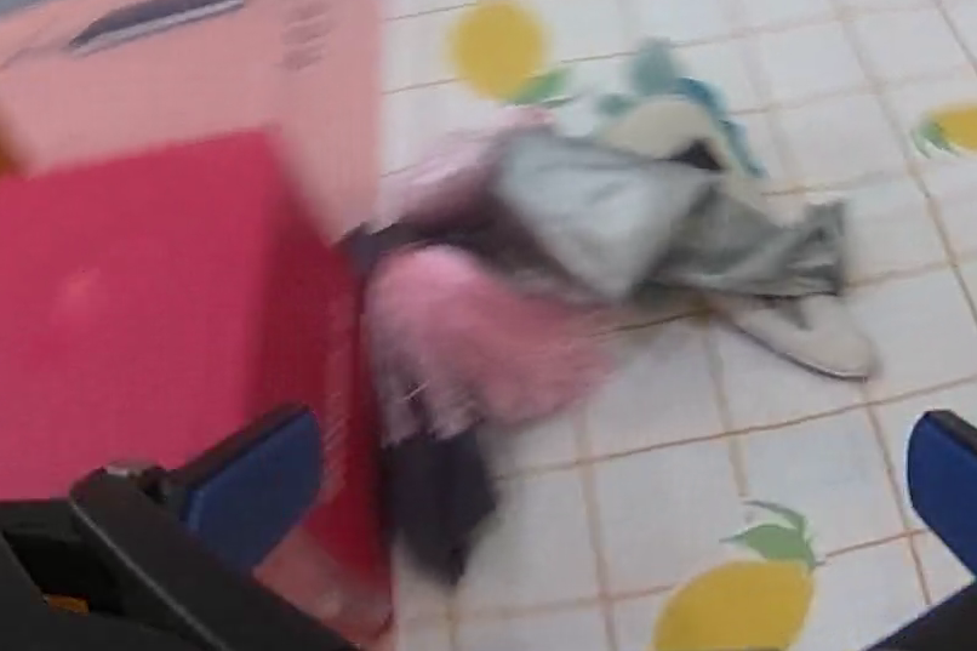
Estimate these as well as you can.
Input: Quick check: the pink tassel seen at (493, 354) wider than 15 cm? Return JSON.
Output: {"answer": false}
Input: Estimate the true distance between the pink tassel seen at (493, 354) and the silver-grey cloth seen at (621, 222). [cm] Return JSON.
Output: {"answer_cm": 6.0}
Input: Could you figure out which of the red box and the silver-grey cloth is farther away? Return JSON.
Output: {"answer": "silver-grey cloth"}
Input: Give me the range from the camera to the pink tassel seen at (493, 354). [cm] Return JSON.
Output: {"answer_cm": 29.2}
